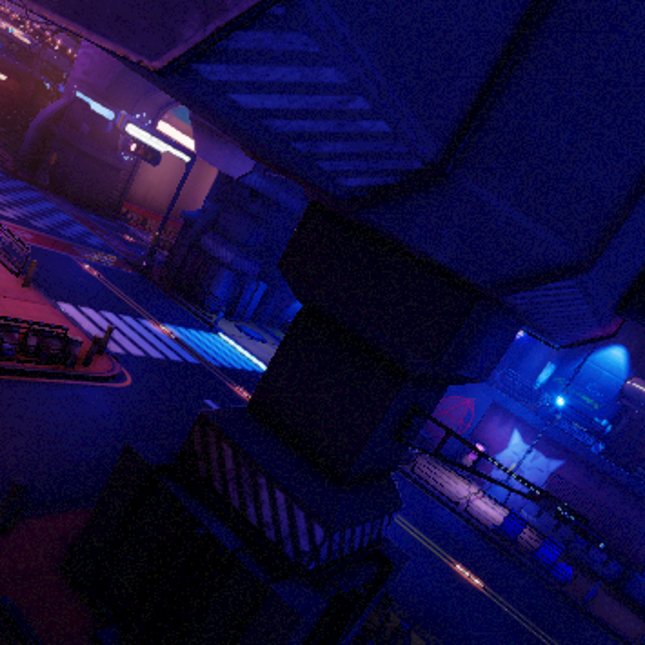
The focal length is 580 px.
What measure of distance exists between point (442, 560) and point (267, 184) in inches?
857

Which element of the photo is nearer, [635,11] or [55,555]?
[635,11]

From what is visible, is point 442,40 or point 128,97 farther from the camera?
point 128,97

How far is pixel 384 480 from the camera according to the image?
32.0 feet

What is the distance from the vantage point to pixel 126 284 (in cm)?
3094

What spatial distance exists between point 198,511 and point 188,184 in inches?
2075

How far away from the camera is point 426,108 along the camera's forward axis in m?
5.40

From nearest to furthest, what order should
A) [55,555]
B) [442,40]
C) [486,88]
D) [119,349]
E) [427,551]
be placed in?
[442,40] < [486,88] < [55,555] < [427,551] < [119,349]

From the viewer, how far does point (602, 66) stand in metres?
6.19

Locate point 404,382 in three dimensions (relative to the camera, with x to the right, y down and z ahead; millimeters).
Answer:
(1146, 890, 8171)

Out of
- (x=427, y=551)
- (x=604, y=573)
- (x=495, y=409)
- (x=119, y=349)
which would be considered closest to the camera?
(x=427, y=551)

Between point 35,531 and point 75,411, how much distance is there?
18.7 feet

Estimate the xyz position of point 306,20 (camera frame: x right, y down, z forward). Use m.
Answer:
(-0.11, -1.85, 4.02)

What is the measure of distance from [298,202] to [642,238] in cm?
2812

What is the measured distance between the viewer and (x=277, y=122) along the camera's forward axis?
4960mm

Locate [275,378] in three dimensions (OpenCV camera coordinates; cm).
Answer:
(-76, 95, 922)

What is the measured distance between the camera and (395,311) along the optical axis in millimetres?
7886

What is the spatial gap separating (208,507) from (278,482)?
130cm

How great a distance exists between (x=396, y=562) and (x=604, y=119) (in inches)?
296

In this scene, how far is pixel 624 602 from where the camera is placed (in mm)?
24249

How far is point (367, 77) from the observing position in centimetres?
465

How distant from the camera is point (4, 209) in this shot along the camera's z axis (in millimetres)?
32029

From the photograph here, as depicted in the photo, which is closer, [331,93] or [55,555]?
[331,93]
